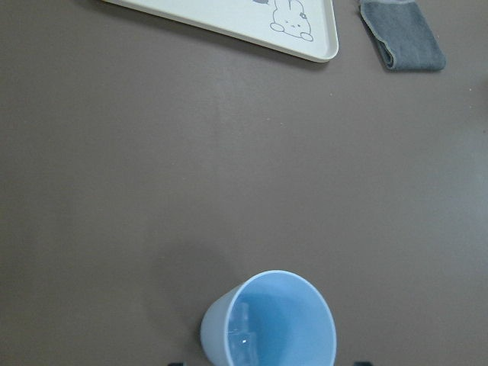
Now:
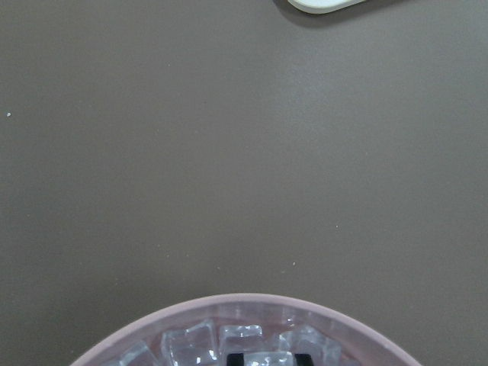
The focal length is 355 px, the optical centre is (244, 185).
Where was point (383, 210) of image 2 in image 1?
[106, 190]
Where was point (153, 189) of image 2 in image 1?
out of view
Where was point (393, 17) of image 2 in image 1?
[220, 53]
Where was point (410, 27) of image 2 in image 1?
[228, 65]
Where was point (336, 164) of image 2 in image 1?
[90, 139]
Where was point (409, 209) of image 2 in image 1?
[129, 198]
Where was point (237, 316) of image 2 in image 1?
out of view
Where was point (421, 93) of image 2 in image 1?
[202, 117]
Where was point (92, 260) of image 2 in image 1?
out of view
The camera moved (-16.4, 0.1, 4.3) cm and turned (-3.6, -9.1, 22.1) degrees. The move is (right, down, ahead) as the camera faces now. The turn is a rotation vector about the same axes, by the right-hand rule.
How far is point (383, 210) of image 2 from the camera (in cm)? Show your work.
Same point in image 1: (106, 190)
Lens distortion: small
Without the rotation = (106, 190) rotated by (3.6, 9.1, -22.1) degrees = (174, 207)
Shift in x = 174 - 383 = -209 px
Pixels from centre = 174 - 244 = -70 px
Depth = (focal length × move right - pixels from centre × move ahead) / shift = (355 × (-16.4) - (-70) × 4.3) / (-209) = (-5822 - (-301)) / (-209) = -5521 / (-209) = 26.4 cm
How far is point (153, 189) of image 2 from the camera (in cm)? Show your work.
Same point in image 1: out of view, so can't triangulate
Estimated depth ≈ 26.8 cm
